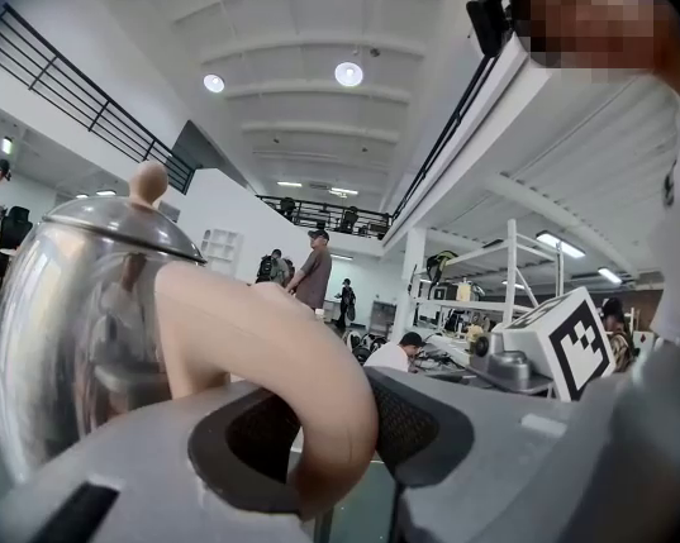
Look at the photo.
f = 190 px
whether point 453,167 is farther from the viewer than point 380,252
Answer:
No.
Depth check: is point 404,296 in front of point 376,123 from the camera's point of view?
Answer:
Yes.
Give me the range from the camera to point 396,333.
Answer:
Roughly 2.89m.
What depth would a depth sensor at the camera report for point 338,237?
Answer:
Roughly 5.55m.
